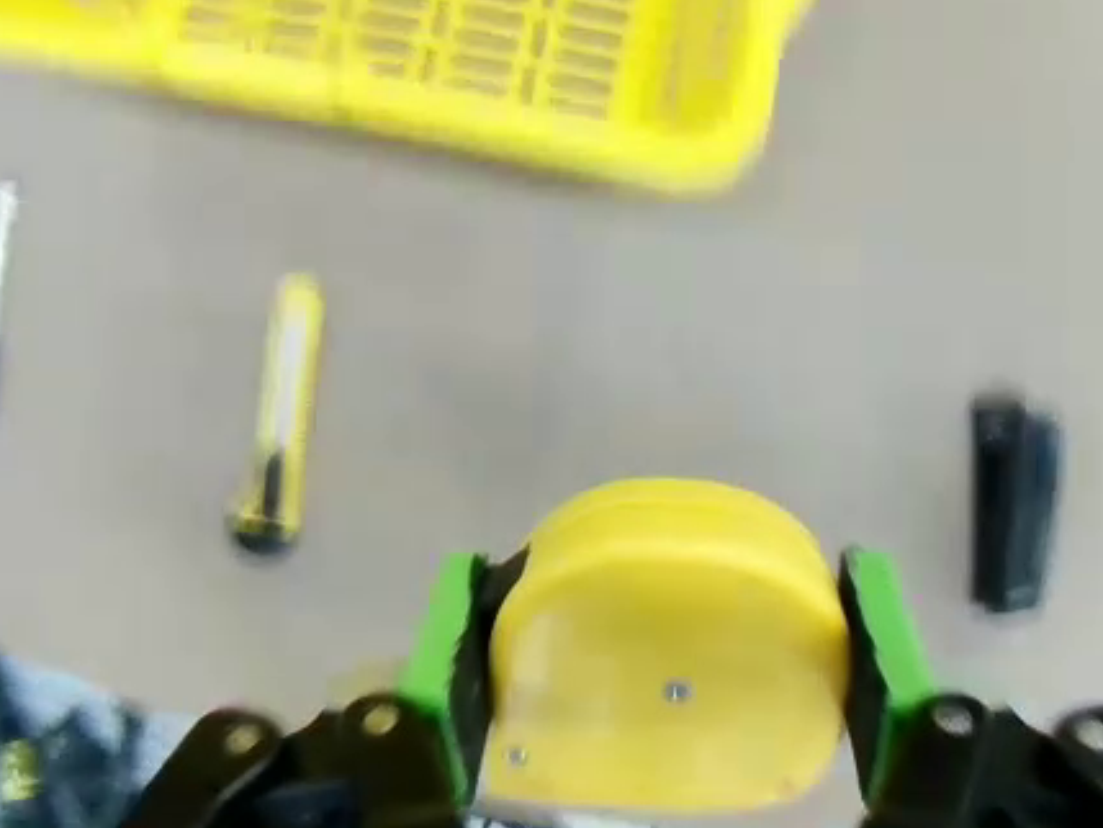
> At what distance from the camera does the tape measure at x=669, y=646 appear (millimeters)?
122 millimeters.
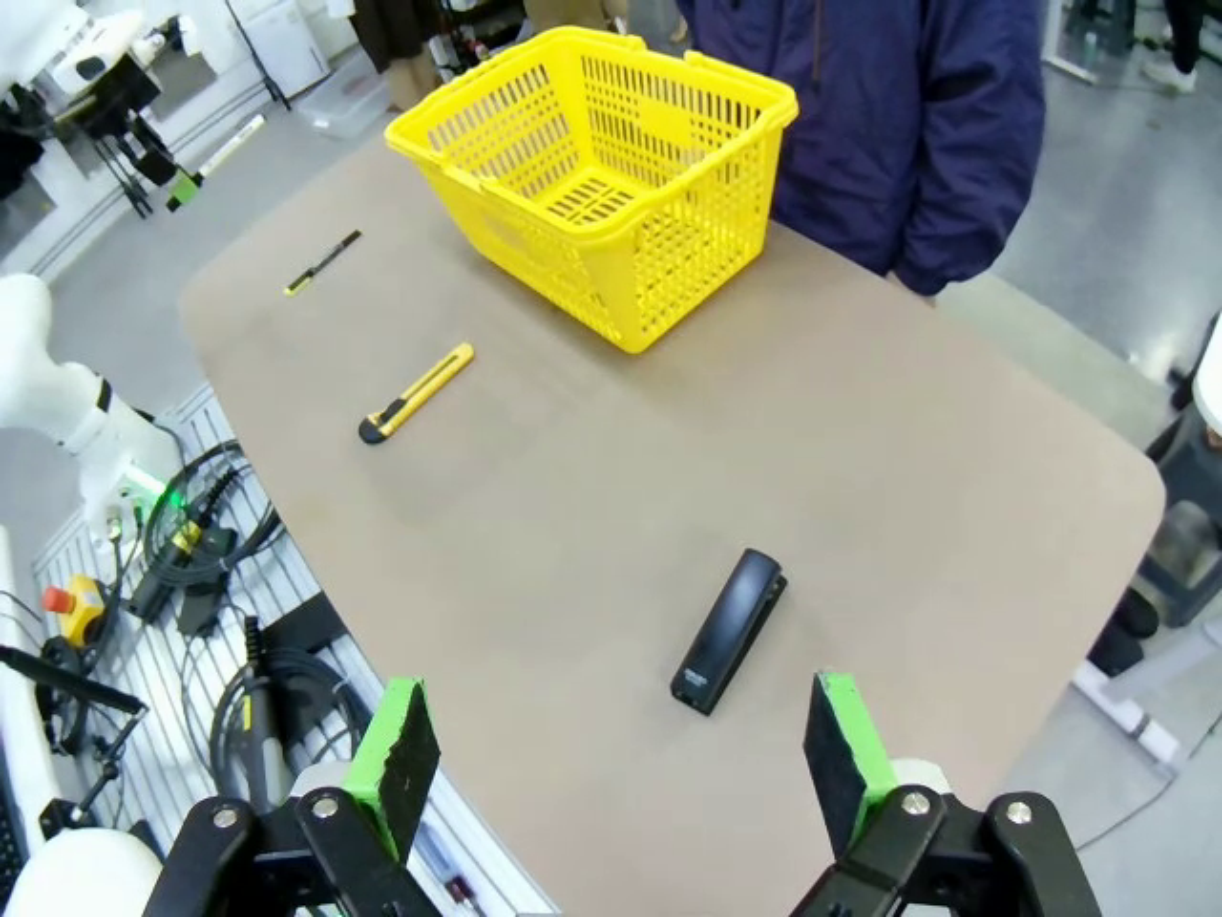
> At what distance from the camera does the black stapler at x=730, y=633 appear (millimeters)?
458 millimeters.
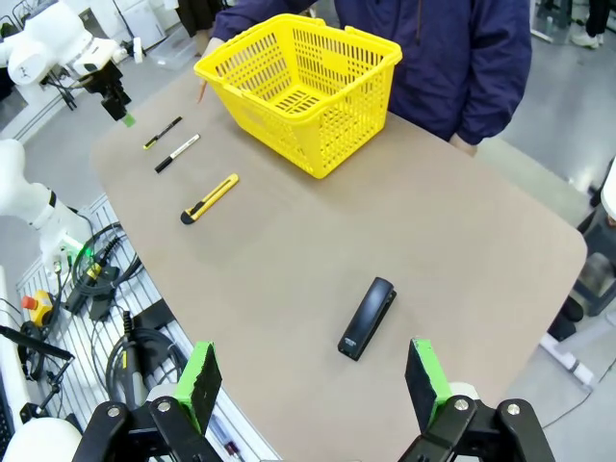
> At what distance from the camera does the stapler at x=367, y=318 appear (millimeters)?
460 millimeters.
